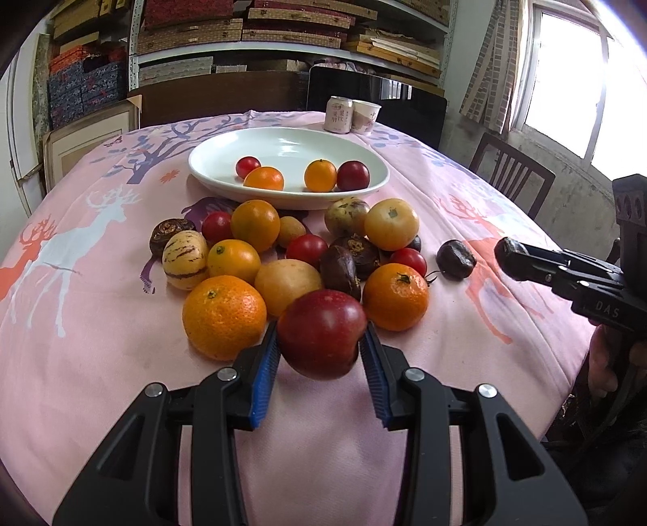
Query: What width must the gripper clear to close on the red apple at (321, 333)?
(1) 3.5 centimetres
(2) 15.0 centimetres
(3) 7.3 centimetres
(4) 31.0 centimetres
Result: 1
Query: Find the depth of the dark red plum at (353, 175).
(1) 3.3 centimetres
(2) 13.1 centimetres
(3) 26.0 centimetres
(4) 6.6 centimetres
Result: 3
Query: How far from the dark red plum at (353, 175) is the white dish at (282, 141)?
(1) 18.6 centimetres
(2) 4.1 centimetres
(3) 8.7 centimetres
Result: 1
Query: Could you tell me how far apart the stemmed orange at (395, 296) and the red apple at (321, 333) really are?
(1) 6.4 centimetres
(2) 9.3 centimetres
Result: 1
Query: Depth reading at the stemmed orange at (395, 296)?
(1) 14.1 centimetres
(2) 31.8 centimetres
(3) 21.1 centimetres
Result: 1
